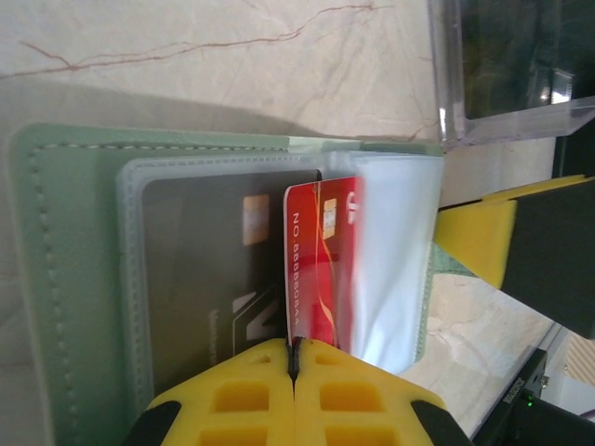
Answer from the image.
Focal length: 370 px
Please report the distance between the lens and the spot at column 164, row 249. Give it in cm. Digits only.

8.2

How much distance separates the camera from the spot at column 548, row 392, in cm? Digits only.

51.0

dist the spot at column 398, row 160 to the spot at column 548, row 392, in cm? Digits only.

56.3

Between the spot at column 398, row 160 and the spot at column 84, row 255, which is at greater depth?

spot at column 398, row 160

What depth does the camera see the spot at column 150, row 96 at, in cm? Digits only.

7.8

What's the range from the camera to the spot at column 292, row 48, in cm? Digits only.

10.2

I want to know how far the spot at column 155, row 19 is from the camera. Give it in cm. Digits only.

7.6

